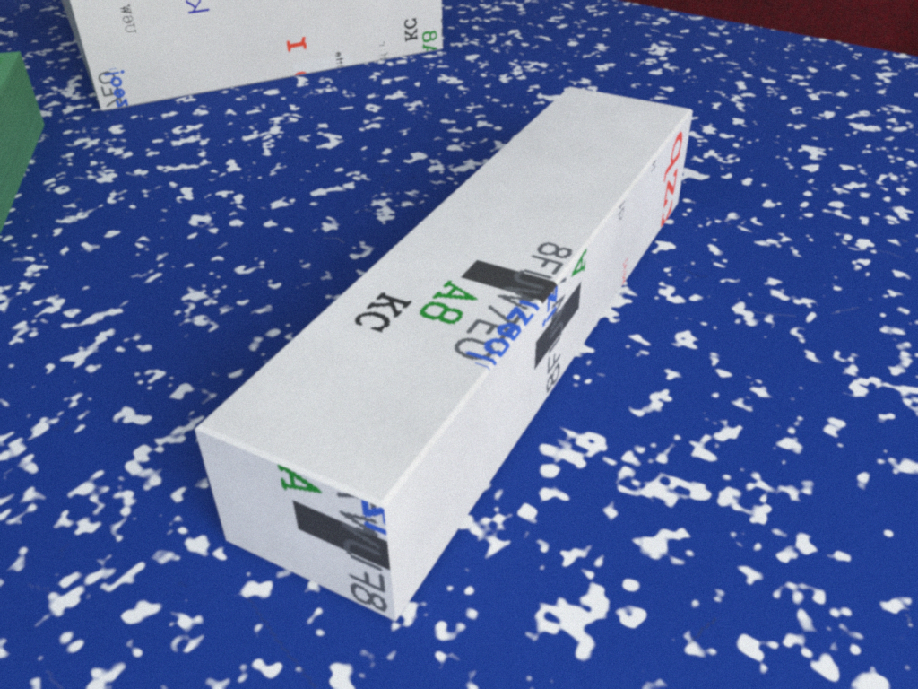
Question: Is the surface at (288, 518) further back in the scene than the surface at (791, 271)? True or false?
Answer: false

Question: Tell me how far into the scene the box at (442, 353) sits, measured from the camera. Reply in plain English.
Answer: Measured from the camera, the box at (442, 353) is 0.18 meters away.

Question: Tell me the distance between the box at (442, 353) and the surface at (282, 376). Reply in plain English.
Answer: The actual distance between the box at (442, 353) and the surface at (282, 376) is close to 0.03 meters.

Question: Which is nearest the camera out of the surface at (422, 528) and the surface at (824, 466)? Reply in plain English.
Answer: From the camera's viewpoint, the closer of the surface at (422, 528) and the surface at (824, 466) is the surface at (422, 528).

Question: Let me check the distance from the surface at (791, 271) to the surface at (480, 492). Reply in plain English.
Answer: The distance from the surface at (791, 271) to the surface at (480, 492) is 0.13 meters.

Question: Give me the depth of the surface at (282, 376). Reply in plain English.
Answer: Measured from the camera, the surface at (282, 376) is 0.17 meters away.

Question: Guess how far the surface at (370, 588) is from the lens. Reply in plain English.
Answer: From the lens, the surface at (370, 588) is about 0.17 meters away.

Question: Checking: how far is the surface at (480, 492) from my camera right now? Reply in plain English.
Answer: From the look of it, the surface at (480, 492) is 0.19 meters from the camera.

